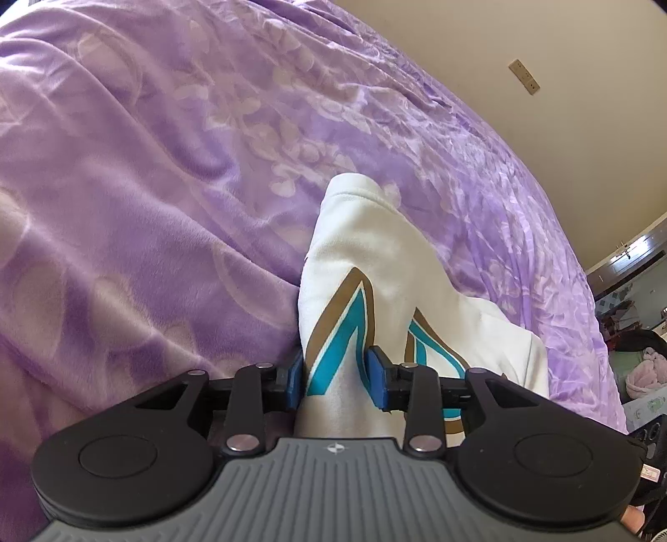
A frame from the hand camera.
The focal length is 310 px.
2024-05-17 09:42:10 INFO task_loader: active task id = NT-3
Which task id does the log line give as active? The active task id is NT-3.
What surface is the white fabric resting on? It is resting on a soft purple blanket with a pale pattern.
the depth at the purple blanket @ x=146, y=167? ~137 millimeters
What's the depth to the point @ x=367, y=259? ~186 millimeters
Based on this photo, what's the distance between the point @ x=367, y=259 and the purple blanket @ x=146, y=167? ~139 millimeters
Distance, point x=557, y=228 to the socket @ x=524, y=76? ~1157 millimeters
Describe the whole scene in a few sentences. A black and grey gripper is holding or pressing against a white piece of fabric with teal and brown lettering or shapes on it. The fabric lies on a purple patterned blanket. Behind it is a plain beige wall with an outlet plate, and some clutter shows at the right edge.
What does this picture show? It shows a gripper at a folded or bunched white cloth item with teal and brown markings, on a purple patterned blanket.
